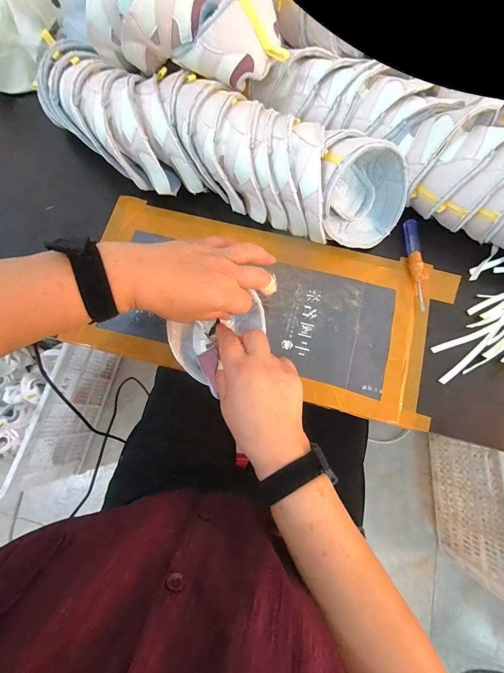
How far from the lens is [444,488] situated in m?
0.943

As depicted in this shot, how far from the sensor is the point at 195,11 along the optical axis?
27.1 centimetres

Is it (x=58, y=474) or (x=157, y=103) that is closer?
(x=157, y=103)

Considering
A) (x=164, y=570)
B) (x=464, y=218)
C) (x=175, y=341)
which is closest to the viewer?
(x=164, y=570)

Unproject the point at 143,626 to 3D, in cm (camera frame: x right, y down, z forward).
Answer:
(-6.4, 17.1, 16.6)

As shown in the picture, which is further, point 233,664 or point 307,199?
point 307,199

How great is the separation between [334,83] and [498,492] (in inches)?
36.85

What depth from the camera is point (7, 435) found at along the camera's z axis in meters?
0.878

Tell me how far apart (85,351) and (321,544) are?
878 mm

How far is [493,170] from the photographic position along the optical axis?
0.971ft

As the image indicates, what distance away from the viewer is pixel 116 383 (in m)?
1.050

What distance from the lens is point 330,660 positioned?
181mm

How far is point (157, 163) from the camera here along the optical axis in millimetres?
342

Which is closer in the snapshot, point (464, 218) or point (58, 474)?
point (464, 218)

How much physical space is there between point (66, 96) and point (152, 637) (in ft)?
1.667

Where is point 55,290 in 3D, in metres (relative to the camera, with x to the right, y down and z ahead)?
(-0.140, -0.033, 0.200)

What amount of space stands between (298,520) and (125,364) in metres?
1.011

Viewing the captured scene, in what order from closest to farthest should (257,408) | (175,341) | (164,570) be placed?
1. (164,570)
2. (257,408)
3. (175,341)

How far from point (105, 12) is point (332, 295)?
14.94 inches

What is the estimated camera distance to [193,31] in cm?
27.8

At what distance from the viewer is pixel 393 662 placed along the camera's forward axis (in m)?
0.194

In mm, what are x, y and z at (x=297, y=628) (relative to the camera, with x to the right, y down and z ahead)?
(29, 188, 181)

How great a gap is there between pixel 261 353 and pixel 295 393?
5.3 centimetres
